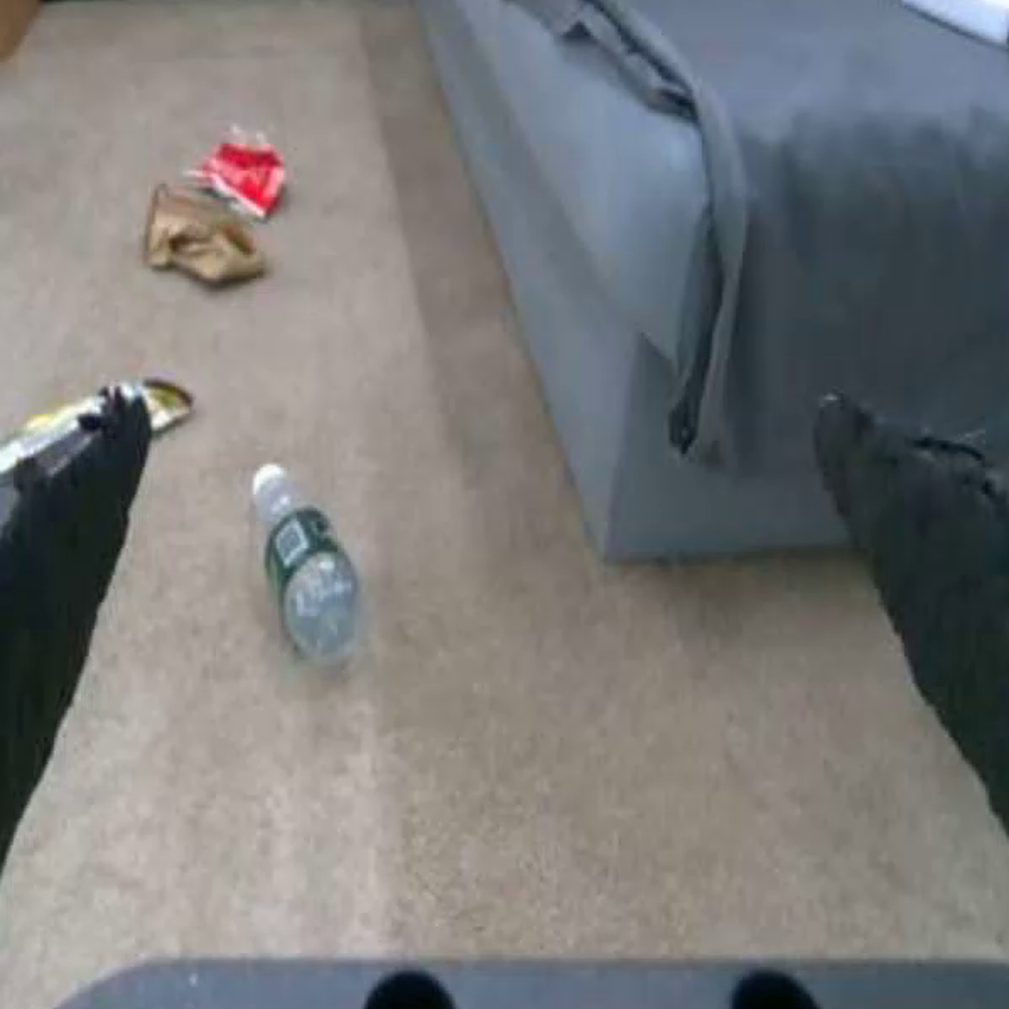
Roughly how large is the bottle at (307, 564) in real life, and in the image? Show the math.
Actual size ≈ 16.3 cm
Edge pixels: (274, 464), (340, 661)
Size in pixels = sqrt((340 - 274)^2 + (661 - 464)^2) = 208 px
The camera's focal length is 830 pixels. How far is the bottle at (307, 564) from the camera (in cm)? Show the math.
Distance = focal length * actual size / size in pixels = 830 * 16.3 / 208 = 65.0 cm
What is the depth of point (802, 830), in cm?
56.7
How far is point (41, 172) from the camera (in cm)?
121.8
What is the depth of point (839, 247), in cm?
51.9
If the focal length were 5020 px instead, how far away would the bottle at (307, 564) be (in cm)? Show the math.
Distance = focal length * actual size / size in pixels = 5020 * 16.3 / 208 = 393.4 cm
